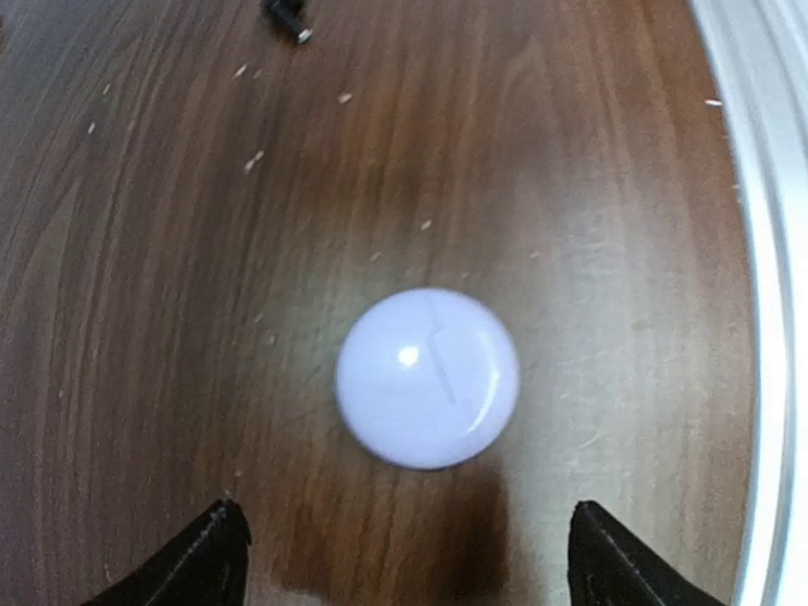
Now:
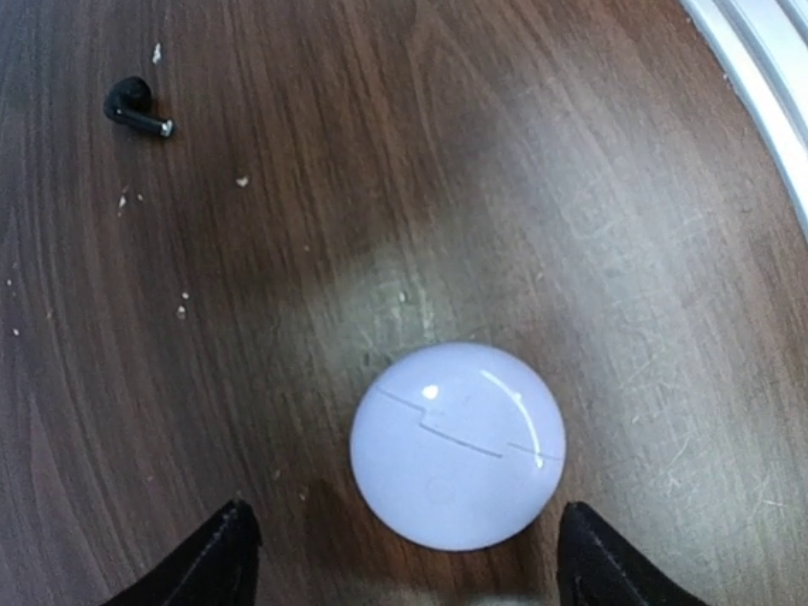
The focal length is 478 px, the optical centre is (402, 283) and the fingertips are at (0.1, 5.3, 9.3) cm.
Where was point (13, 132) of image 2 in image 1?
out of view
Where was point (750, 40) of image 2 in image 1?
[767, 174]
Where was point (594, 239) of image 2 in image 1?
[585, 249]
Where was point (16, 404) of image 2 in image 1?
[57, 182]
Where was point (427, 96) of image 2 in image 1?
[508, 102]
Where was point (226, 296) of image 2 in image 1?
[291, 170]
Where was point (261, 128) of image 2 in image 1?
[377, 67]
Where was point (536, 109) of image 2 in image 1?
[583, 145]
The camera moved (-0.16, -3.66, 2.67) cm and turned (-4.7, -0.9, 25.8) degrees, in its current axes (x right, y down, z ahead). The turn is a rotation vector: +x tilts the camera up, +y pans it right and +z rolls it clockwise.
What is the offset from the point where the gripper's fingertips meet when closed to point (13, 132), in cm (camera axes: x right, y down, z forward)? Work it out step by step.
In image 1: out of view, so can't triangulate
Estimated depth ≈ 16.8 cm
Right of the camera ≈ -18.5 cm
Down from the camera ≈ -7.2 cm
Offset = (right, down, depth) - fingertips = (-18.5, -7.2, 16.8) - (0.1, 5.3, 9.3) = (-18.6, -12.5, 7.5) cm
Would the fingertips close on that exact spot? no
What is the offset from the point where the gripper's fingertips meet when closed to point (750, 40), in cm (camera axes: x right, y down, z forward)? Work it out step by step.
In image 1: (767, 174)
Lens distortion: too large to triangulate
Estimated depth ≈ 11.5 cm
Right of the camera ≈ 11.5 cm
Down from the camera ≈ -8.1 cm
Offset = (right, down, depth) - fingertips = (11.5, -8.1, 11.5) - (0.1, 5.3, 9.3) = (11.4, -13.4, 2.2) cm
Would the fingertips close on that exact spot? no
